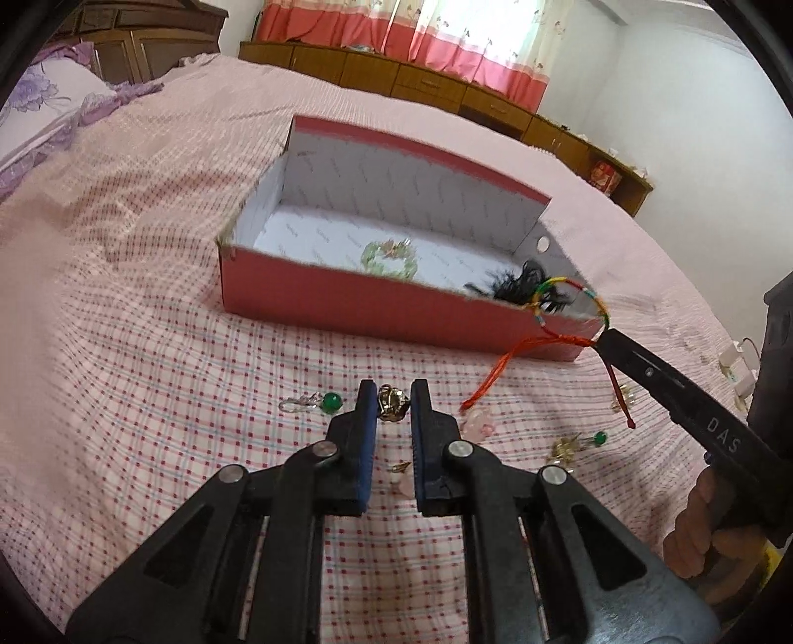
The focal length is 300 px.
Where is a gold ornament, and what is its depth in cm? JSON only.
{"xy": [392, 402], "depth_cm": 11.5}
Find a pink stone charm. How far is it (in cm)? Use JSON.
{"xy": [479, 426], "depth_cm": 14.5}
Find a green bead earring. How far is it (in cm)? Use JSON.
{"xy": [317, 402], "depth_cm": 13.6}
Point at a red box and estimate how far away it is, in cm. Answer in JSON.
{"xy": [387, 307], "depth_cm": 15.5}
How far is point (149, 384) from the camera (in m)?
0.107
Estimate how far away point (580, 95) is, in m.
1.862
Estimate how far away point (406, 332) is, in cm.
17.0
